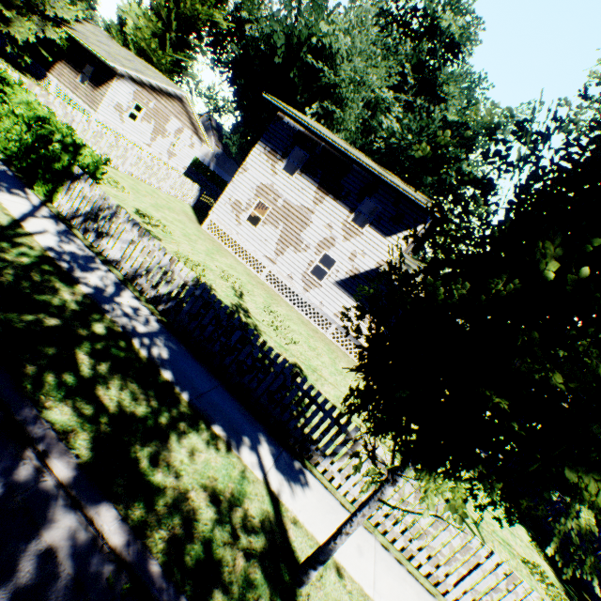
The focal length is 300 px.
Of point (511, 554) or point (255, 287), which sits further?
point (255, 287)

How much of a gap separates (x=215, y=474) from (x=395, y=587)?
137 inches

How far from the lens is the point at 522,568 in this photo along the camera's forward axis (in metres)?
8.65

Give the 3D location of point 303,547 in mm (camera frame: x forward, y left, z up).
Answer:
(4277, -47, -3509)

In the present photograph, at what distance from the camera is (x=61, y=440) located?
11.0 feet

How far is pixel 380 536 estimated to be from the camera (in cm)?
555

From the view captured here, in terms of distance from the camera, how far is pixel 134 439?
155 inches

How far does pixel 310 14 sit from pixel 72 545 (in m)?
34.5

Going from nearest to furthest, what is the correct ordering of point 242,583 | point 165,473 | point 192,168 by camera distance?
point 242,583 → point 165,473 → point 192,168

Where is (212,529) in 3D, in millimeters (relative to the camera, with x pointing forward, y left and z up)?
(3639, 1063, -2769)

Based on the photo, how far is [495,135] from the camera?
2.72 meters

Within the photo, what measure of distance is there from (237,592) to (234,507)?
0.91 metres

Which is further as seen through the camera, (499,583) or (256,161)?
(256,161)

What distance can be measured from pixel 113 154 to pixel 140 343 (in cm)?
1456

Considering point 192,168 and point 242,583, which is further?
point 192,168

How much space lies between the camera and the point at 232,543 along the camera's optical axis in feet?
12.0

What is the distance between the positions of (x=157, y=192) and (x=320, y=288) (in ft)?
38.5

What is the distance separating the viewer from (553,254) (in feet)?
7.38

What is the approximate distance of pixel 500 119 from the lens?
33.1 meters

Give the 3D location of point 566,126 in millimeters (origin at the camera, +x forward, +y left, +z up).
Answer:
(3463, -3068, 2007)

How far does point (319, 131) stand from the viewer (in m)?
15.1

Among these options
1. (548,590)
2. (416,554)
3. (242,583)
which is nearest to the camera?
(242,583)

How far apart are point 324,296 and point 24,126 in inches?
504
